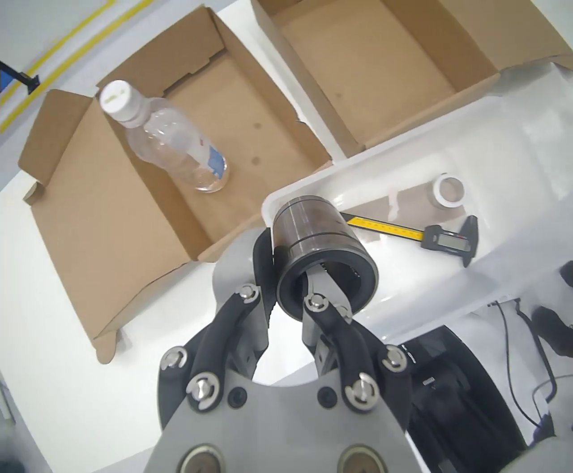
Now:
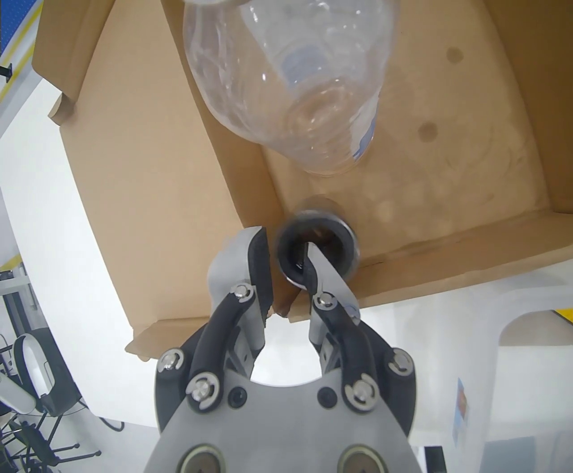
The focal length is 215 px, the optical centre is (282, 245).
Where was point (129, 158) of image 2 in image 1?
[92, 209]
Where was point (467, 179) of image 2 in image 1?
[280, 176]
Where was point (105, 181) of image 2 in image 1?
[72, 231]
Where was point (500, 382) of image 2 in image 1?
hidden
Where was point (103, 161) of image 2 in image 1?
[70, 218]
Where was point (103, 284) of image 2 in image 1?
[67, 321]
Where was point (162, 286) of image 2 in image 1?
[120, 287]
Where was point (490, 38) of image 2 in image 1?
[271, 113]
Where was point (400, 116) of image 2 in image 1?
[241, 157]
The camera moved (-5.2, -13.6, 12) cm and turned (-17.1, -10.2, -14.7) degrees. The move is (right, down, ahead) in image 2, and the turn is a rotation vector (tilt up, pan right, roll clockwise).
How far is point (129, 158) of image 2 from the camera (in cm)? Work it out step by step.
Same point in image 1: (92, 209)
Lens distortion: too large to triangulate
Depth ≈ 20.7 cm
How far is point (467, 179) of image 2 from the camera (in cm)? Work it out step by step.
Same point in image 1: (280, 176)
Lens distortion: too large to triangulate
Depth ≈ 15.7 cm
